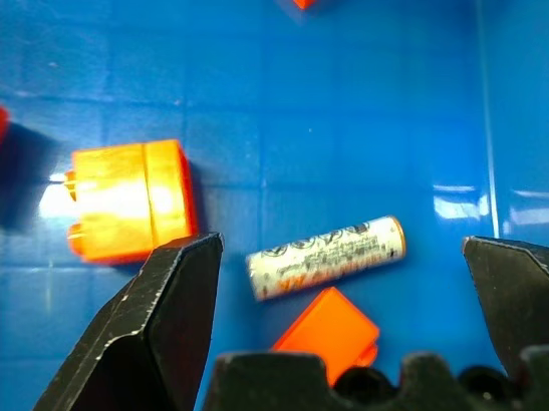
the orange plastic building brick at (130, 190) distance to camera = 4 inches
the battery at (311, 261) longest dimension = 2 inches
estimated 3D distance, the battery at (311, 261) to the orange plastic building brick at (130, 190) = 2 inches
